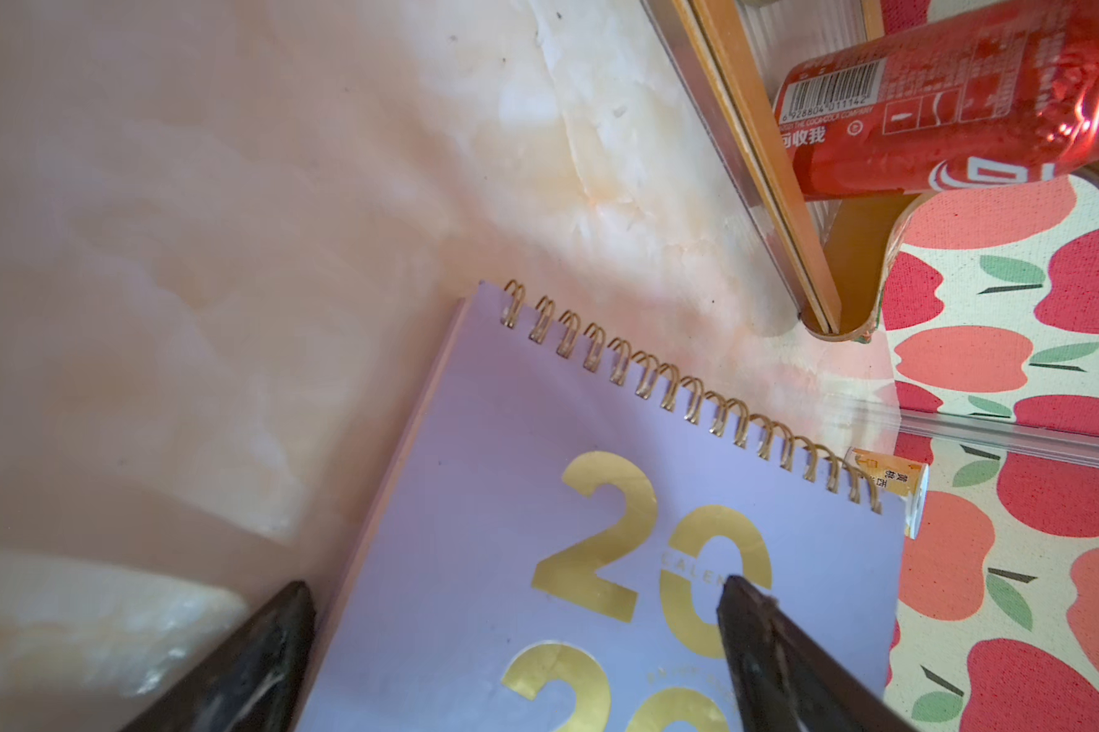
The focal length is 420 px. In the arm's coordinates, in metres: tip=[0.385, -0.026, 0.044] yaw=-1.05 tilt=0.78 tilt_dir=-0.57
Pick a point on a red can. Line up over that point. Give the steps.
Red can: at (952, 96)
Where the gripper would land: (480, 573)
Error right in the picture ≈ 0.185 m
Error up in the picture ≈ 0.136 m
Picture right, in the arm's axes = (cos(yaw), sin(yaw)) = (cos(-1.05), sin(-1.05)) = (0.498, -0.867)
Picture up, in the arm's axes = (-sin(yaw), cos(yaw)) = (0.867, 0.498)
Move = error right × picture right + error up × picture up = 0.185 × (0.498, -0.867) + 0.136 × (0.867, 0.498) = (0.210, -0.093) m
Goal = tip + move = (0.385, -0.026) + (0.210, -0.093) = (0.595, -0.119) m
Length of the move = √(0.210² + (-0.093)²) = 0.230 m
Lined up already (within 0.02 m)? 0.230 ≥ 0.02, so no
